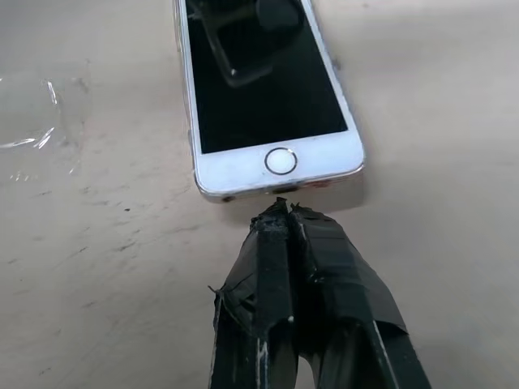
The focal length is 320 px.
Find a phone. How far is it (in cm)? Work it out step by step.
Position in the image: (272, 130)
Opposite edges: (185, 102), (338, 80)
Apparent size = √((338 − 185)² + (102 − 80)²) = 155 px
True size ≈ 5.8 cm
Depth = focal length × true size ÷ apparent size = 320 × 5.8 ÷ 155 = 12.0 cm
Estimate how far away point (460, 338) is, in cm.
9.3
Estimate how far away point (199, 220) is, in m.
0.110
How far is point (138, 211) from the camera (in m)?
0.112
